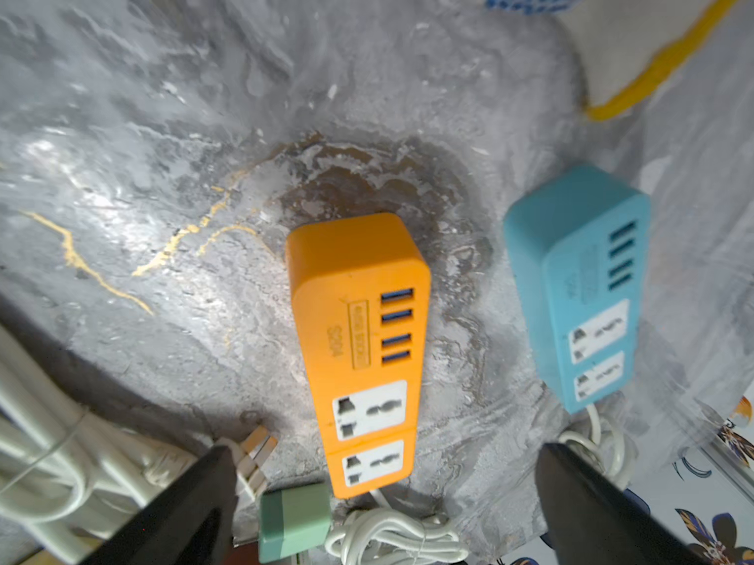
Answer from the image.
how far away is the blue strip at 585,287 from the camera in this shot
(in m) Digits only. 0.150
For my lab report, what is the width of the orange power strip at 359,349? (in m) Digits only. 0.047
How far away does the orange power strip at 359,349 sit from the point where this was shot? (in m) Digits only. 0.126
